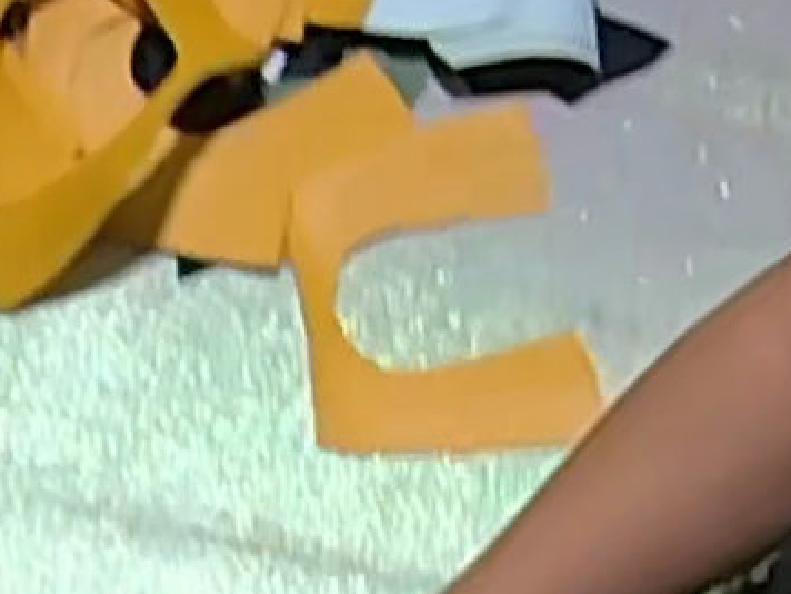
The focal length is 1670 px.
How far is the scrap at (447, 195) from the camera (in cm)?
72.8
